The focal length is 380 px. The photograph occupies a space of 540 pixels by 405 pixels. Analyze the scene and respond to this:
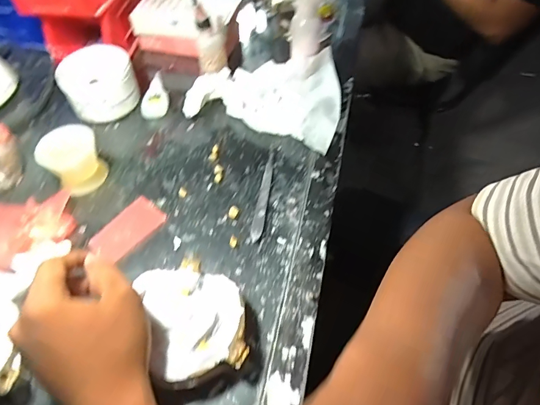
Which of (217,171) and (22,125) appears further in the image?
(22,125)

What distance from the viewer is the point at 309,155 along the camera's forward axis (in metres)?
0.465

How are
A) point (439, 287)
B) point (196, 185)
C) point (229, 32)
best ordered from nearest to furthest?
point (439, 287) → point (196, 185) → point (229, 32)

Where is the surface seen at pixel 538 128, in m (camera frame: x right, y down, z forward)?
(1.118, -0.309, 1.580)

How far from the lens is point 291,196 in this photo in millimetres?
432

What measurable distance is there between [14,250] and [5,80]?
0.947 feet

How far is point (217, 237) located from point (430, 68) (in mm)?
874

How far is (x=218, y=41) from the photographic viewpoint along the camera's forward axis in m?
0.509

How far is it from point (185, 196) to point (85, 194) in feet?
0.396

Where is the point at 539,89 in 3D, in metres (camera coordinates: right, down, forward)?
(1.079, -0.452, 1.519)

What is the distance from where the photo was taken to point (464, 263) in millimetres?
286

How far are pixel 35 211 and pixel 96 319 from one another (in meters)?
0.220

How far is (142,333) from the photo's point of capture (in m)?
0.273

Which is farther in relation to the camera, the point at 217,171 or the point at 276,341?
the point at 217,171

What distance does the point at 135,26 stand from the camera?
57.0 centimetres

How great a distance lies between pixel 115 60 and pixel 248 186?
254 millimetres

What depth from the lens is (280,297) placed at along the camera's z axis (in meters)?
0.362

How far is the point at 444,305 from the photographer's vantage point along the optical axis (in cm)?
24.9

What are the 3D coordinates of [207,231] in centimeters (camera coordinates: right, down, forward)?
(-6.8, 3.1, 40.8)

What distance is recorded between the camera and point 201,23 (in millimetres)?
482

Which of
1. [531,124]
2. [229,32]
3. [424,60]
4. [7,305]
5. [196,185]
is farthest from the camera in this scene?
[531,124]

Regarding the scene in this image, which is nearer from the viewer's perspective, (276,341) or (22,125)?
(276,341)

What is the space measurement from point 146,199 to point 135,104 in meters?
0.159
